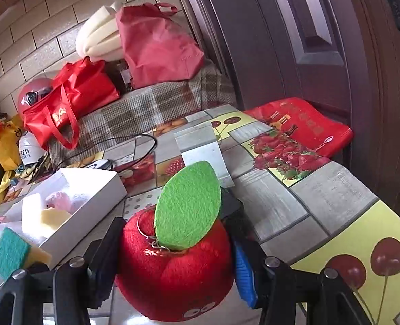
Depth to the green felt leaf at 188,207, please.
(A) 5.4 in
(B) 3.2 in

(B) 3.2 in

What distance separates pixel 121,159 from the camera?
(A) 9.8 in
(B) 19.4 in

(B) 19.4 in

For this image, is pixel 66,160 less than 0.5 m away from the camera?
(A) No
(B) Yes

(A) No

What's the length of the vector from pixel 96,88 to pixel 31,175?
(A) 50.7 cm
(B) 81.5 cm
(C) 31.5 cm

(A) 50.7 cm

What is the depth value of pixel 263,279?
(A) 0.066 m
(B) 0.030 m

(A) 0.066 m

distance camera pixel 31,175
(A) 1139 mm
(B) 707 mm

(B) 707 mm

